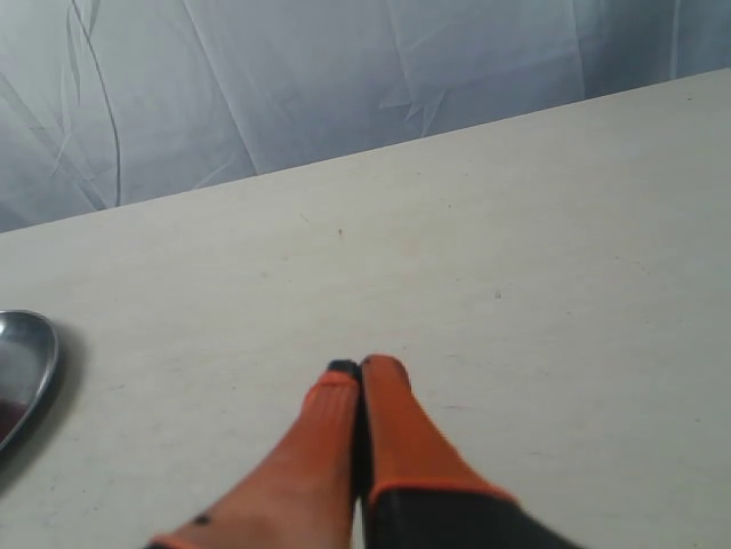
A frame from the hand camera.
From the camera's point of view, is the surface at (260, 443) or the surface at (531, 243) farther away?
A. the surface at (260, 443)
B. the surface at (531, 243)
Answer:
B
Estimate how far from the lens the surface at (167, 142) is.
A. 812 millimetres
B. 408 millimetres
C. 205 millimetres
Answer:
A
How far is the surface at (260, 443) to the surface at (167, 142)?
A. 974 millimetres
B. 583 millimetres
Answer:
B
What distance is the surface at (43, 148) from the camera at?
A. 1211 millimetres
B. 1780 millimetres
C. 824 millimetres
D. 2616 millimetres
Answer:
C
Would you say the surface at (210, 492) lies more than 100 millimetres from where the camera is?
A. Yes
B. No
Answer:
A
